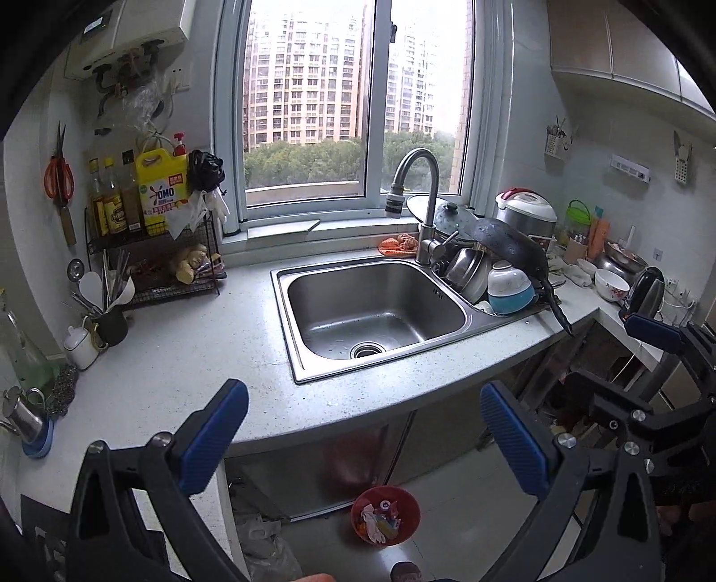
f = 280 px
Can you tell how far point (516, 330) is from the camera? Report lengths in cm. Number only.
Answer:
55.3
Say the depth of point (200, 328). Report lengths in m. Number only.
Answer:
0.506
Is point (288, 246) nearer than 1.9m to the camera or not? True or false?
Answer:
true
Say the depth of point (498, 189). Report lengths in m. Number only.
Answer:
0.946
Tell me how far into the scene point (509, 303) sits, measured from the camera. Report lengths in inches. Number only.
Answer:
23.2
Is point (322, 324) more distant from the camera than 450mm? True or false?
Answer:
true
